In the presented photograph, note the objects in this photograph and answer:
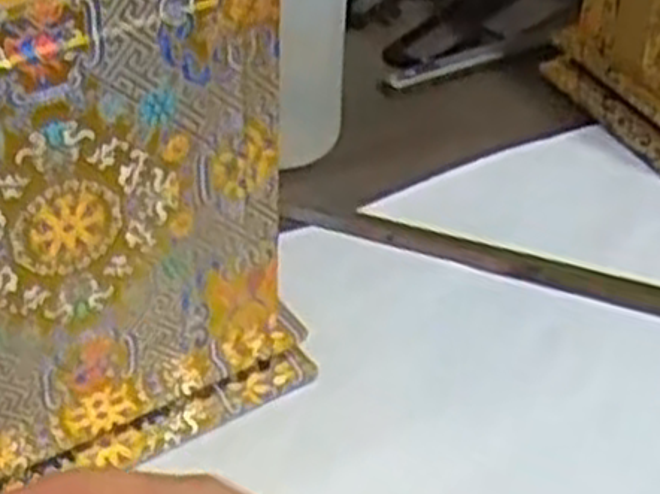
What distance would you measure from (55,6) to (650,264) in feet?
1.203

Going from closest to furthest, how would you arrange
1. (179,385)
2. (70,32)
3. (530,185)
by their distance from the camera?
(70,32) → (179,385) → (530,185)

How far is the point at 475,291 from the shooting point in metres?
0.591

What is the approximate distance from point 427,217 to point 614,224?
0.331 ft

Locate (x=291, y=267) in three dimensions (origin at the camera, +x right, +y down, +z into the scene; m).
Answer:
(-0.019, 0.010, 0.585)

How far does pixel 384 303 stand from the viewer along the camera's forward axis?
1.917ft

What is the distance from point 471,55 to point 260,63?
32.4 centimetres

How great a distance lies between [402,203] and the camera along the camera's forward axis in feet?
2.060

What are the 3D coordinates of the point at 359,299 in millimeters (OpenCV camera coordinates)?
(14, 26, 582)

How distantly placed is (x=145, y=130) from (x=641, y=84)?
1.184ft

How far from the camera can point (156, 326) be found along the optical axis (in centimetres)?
47.0

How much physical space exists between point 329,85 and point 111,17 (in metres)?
0.285

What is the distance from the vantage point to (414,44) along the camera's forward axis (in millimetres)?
733

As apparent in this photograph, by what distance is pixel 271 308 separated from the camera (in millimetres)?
510

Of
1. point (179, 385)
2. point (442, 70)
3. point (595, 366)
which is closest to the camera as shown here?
point (179, 385)

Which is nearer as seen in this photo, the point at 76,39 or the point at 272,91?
the point at 76,39

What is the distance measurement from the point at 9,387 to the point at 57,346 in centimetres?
2.4

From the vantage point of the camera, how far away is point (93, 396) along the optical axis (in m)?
0.474

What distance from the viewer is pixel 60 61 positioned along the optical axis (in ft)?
1.212

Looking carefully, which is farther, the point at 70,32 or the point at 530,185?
the point at 530,185

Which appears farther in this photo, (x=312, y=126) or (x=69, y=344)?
(x=312, y=126)

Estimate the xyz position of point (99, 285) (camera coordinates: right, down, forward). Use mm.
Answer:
(-88, 15, 439)

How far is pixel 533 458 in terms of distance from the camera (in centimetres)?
52.3
